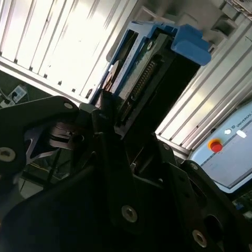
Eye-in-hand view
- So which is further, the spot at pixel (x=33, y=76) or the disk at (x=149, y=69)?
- the spot at pixel (x=33, y=76)
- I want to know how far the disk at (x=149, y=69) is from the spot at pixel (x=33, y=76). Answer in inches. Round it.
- 19 inches
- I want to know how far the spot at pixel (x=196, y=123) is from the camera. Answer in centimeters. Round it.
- 62 centimeters
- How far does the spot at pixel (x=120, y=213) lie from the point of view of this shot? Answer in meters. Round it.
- 0.06 meters
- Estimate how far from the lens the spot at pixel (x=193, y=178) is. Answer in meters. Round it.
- 0.12 meters
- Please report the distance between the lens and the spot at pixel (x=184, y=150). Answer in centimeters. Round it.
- 67 centimeters
